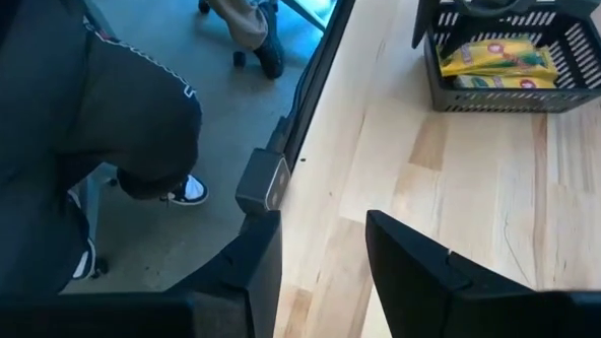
Question: Determine whether pixel (382, 241) is positioned farther from the camera than pixel (234, 296).
Answer: yes

Question: Give the depth of pixel (121, 271) relative to the camera. I need it in millimeters. No need to be exact. Just the number.
Answer: 1076

Question: Using depth, how far is pixel (460, 179) from pixel (121, 271)? I need it in millimeters. No need to be exact. Just the number.
Answer: 1116

Question: From the camera, how far is pixel (38, 218)? I need it in millimeters. No need to be exact. Just the number.
Answer: 610

Question: how far away is pixel (382, 241) from pixel (362, 48)
I need it in millimeters. No need to be exact. Just the number.
Answer: 333

Question: Looking at this photo, would you say pixel (460, 179) is nearer to the camera than pixel (362, 48)?
Answer: yes

Question: How far into the scene is pixel (247, 106), counting from the camera? I need it in millimeters. No need to be exact. Just the number.
Answer: 1363

